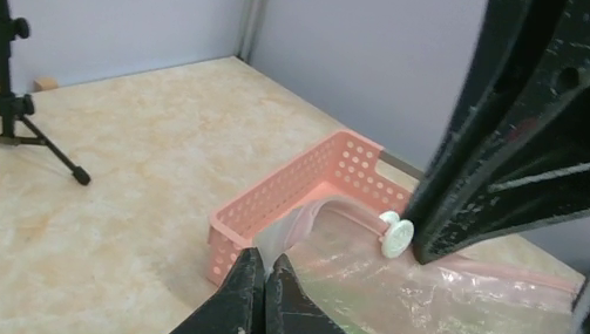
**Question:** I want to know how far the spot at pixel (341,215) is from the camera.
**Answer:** 0.176 meters

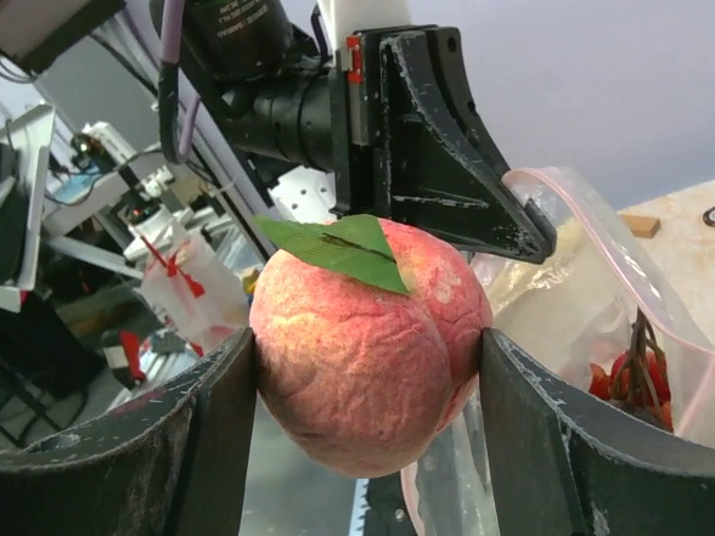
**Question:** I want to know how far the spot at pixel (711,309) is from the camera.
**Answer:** 0.482 meters

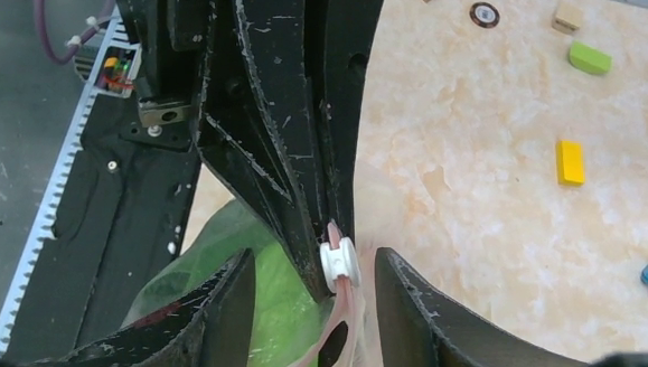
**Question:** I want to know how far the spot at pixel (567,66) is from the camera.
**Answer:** 0.610 meters

